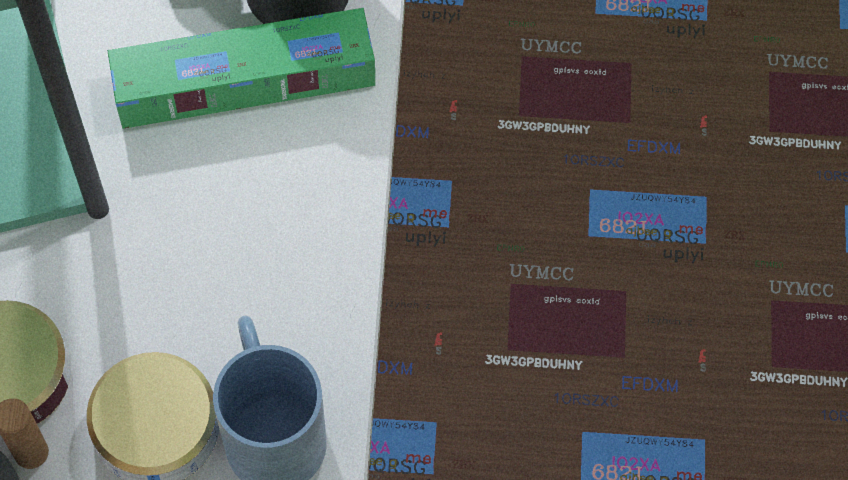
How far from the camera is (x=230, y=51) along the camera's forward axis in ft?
4.553

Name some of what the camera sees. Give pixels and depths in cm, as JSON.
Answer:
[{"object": "can", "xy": [153, 418], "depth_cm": 128.1}, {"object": "mug", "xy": [270, 411], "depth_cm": 131.7}]

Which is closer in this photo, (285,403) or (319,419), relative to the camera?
(319,419)

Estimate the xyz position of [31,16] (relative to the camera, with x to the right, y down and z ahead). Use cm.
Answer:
(-22.5, -12.8, 112.3)

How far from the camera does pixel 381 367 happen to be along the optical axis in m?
2.145

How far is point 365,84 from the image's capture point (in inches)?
55.80

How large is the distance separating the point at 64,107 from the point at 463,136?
1072mm

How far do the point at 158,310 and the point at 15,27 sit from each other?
0.244 meters

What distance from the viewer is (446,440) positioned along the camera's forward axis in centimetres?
211.2

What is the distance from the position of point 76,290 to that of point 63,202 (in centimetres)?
6.3

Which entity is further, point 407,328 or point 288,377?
point 407,328

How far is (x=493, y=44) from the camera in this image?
2312 mm

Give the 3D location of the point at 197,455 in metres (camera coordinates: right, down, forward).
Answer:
(-0.147, 0.140, 1.277)

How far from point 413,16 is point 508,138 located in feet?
0.640

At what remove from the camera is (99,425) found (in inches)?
50.34

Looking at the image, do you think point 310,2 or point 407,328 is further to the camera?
point 407,328

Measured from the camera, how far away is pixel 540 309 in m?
2.176

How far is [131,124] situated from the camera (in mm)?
1402
